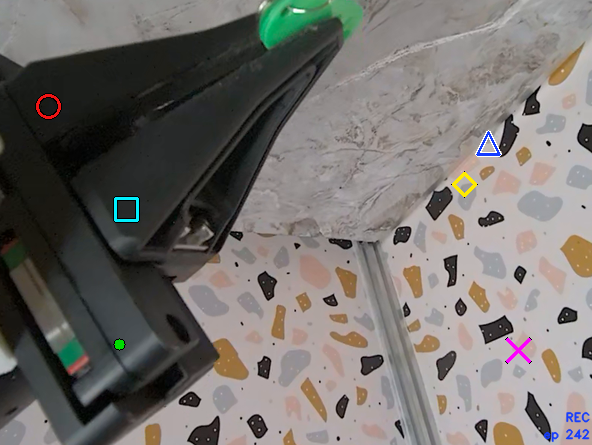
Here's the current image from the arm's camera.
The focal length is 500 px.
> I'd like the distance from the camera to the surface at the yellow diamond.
0.732 metres.
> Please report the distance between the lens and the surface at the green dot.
0.106 metres.
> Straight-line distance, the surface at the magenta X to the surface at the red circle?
0.659 metres.
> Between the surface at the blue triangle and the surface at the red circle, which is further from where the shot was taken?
The surface at the blue triangle.
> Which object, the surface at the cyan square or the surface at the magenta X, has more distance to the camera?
The surface at the magenta X.
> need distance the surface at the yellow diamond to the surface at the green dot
0.693 metres.
